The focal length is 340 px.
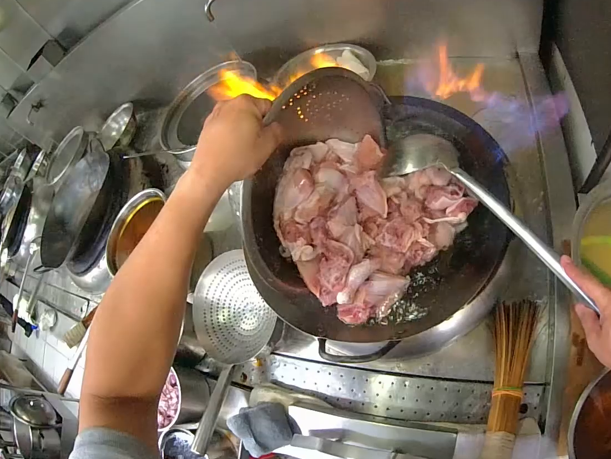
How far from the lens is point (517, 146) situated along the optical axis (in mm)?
647

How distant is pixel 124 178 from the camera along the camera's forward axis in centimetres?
102.0

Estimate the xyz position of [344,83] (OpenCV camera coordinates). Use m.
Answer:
(0.055, -0.223, 0.484)

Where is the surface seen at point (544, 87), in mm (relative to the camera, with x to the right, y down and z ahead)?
(606, -387, 676)

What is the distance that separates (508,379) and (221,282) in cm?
62.1

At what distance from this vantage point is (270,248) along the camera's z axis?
0.573m

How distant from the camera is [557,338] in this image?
45.5 cm

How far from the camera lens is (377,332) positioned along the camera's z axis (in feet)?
1.567

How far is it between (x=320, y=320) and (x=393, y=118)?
0.406 m

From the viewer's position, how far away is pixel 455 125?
22.64 inches

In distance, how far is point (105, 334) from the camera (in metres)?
0.257

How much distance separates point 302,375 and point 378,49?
92.4 centimetres

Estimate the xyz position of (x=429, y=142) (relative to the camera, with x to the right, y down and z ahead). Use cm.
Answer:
(18.4, -13.4, 48.2)

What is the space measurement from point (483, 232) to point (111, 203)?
1054 millimetres

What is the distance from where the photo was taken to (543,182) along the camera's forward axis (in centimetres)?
60.3

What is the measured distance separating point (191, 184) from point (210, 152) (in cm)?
3.5

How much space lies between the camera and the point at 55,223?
1.103m
